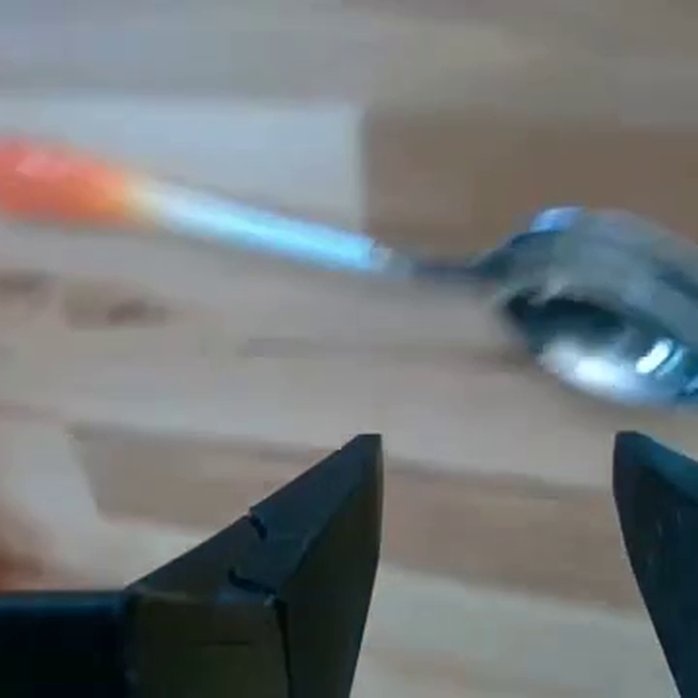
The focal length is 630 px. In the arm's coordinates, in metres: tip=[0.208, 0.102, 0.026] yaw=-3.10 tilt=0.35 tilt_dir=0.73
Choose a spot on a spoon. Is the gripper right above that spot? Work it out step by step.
Spoon: pixel (592, 318)
Spot straight below the gripper: (538, 346)
Error right in the picture ~ 0.011 m
Error up in the picture ~ 0.016 m
Picture right, in the arm's axes = (cos(yaw), sin(yaw)) = (cos(-3.10), sin(-3.10)) = (-0.999, -0.042)
Picture up, in the arm's axes = (-sin(yaw), cos(yaw)) = (0.042, -0.999)
Move = error right * picture right + error up * picture up = 0.011 * (-0.999, -0.042) + 0.016 * (0.042, -0.999) = (-0.010, -0.016) m
New position = tip + move = (0.208, 0.102) + (-0.010, -0.016) = (0.198, 0.086) m
Length of the move = sqrt((-0.010)**2 + (-0.016)**2) = 0.019 m
Lined up (within 0.02 m)? 0.019 < 0.02, so yes
